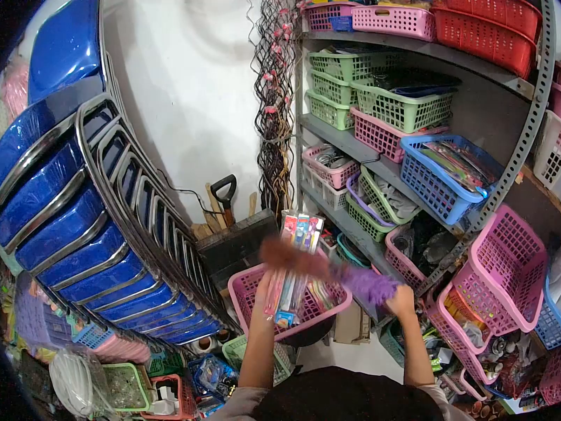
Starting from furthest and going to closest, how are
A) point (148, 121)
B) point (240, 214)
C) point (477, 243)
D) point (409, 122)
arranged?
point (240, 214), point (148, 121), point (409, 122), point (477, 243)

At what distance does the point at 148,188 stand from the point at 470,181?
39.03 inches

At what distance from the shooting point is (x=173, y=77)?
27.21 inches

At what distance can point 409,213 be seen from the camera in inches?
29.90

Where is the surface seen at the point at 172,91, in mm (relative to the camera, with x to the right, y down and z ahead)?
(-474, -498, 730)

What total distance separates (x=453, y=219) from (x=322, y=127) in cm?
73.3

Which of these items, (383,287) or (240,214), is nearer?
(383,287)

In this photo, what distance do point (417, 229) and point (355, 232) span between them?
1.064 feet

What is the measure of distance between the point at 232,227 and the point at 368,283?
793 mm

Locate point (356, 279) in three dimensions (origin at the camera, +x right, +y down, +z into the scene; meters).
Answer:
(0.166, 0.154, 0.442)

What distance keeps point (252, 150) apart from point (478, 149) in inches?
41.74

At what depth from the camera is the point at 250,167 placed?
1155 mm

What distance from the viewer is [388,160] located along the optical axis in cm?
69.8

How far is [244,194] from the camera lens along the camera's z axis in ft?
4.16

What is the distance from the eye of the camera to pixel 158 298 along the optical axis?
543mm

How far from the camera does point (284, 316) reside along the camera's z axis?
1.398 ft

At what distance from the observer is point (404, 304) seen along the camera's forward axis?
16.73 inches

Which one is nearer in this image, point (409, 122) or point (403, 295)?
point (403, 295)

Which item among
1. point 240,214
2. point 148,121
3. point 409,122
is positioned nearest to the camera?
point 409,122

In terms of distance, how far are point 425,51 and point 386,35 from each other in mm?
126

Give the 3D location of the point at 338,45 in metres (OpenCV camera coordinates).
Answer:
(0.238, -0.734, 0.716)

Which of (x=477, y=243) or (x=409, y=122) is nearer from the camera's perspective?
(x=477, y=243)

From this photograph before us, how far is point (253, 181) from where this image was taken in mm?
1234
